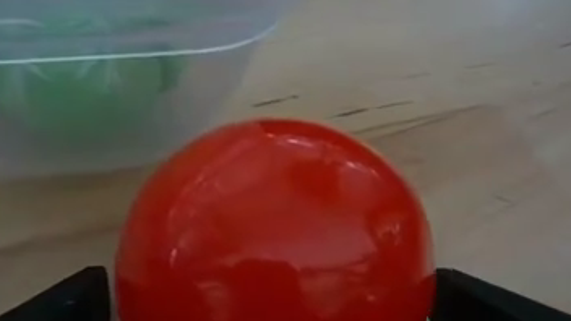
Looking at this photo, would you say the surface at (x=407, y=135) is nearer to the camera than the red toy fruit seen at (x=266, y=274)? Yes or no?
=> no
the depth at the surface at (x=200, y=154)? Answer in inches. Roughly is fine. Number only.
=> 4
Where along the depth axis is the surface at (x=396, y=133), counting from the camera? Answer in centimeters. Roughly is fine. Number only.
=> 15
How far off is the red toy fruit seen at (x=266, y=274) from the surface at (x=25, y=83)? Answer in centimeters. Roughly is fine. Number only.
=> 6
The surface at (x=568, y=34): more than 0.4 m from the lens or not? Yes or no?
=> no
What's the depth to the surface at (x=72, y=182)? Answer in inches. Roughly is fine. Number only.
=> 5
